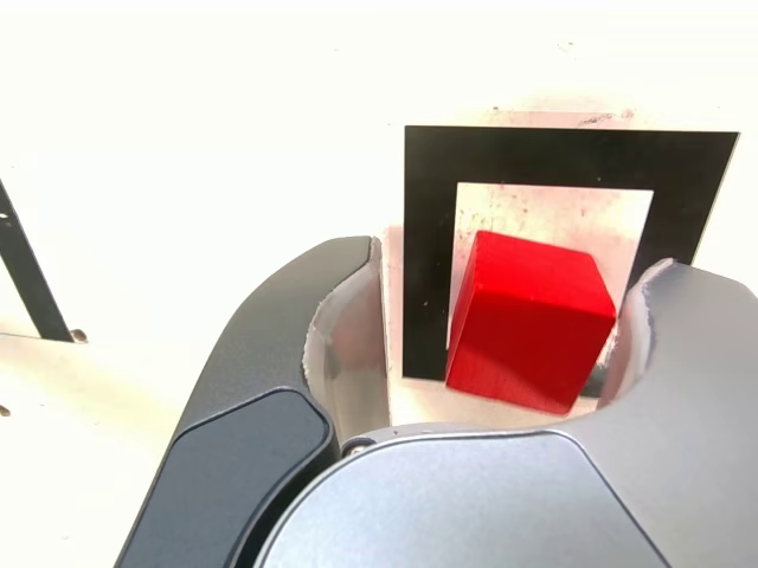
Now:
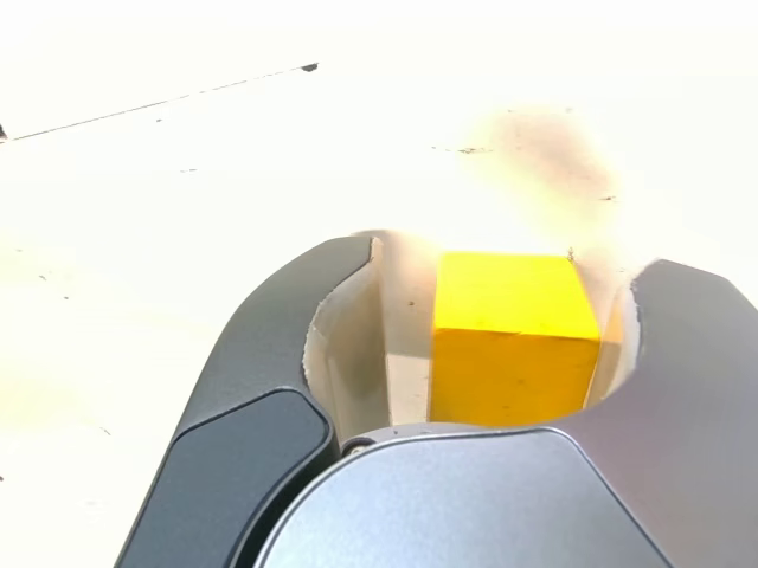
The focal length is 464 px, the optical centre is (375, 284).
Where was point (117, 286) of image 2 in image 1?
[136, 429]
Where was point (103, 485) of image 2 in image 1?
[79, 530]
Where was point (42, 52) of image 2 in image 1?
[129, 317]
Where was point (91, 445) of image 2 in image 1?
[80, 504]
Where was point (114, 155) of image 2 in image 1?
[158, 371]
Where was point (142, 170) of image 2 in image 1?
[174, 382]
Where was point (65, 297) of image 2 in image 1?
[95, 424]
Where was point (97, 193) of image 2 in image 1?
[140, 383]
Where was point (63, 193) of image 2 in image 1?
[116, 377]
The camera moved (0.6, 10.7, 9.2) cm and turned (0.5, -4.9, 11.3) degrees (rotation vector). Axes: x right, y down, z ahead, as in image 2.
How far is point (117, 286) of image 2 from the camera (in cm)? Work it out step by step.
Match in image 1: (136, 429)
Lens distortion: small
Without the rotation = (136, 429) rotated by (-0.5, 4.9, -11.3) degrees = (215, 467)
Disparity in y = 467 - 286 = 181 px
Pixels from centre = 467 - 284 = 183 px
Depth = (focal length × move down - pixels from centre × move ahead) / disparity = (464 × 10.7 - 183 × 9.2) / 181 = (4964.8 - 1683.6) / 181 = 3281.2 / 181 = 18.1 cm
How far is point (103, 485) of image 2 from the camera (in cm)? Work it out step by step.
Match in image 1: (79, 530)
Lens distortion: small
Without the rotation = (79, 530) rotated by (-0.5, 4.9, -11.3) degrees = (182, 572)
Disparity in y = 572 - 485 = 87 px
Pixels from centre = 572 - 284 = 288 px
Depth = (focal length × move down - pixels from centre × move ahead) / disparity = (464 × 10.7 - 288 × 9.2) / 87 = (4964.8 - 2649.6) / 87 = 2315.2 / 87 = 26.6 cm
